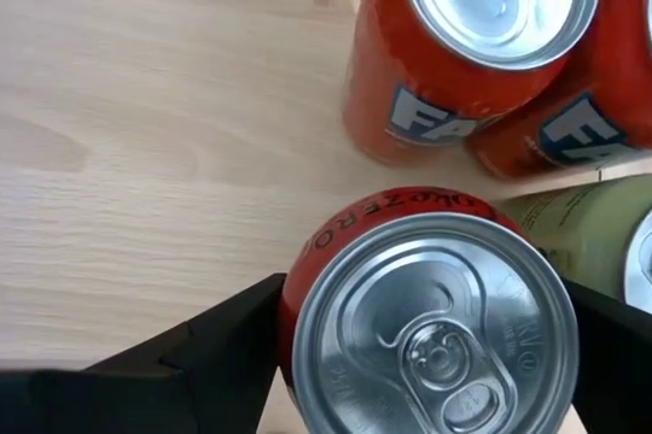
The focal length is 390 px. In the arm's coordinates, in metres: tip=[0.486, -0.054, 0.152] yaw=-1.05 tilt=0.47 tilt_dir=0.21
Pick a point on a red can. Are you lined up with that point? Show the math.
Red can: at (430, 326)
Going straight down, the gripper lands at: (416, 285)
Error right in the image ≈ -0.006 m (measured parallel to the ground, though from here the point appears right of the landing spot)
Error up in the image ≈ -0.005 m
Image right, in the arm's axes = (cos(yaw), sin(yaw)) = (cos(-1.05), sin(-1.05)) = (0.498, -0.867)
Image up, in the arm's axes = (-sin(yaw), cos(yaw)) = (0.867, 0.498)
Move = error right × image right + error up × image up = -0.006 × (0.498, -0.867) + (-0.005) × (0.867, 0.498) = (-0.007, 0.003) m
New position = tip + move = (0.486, -0.054) + (-0.007, 0.003) = (0.479, -0.051) m
Distance to move = √((-0.007)² + 0.003²) = 0.008 m
Lined up (within 0.02 m)? 0.008 < 0.02, so yes
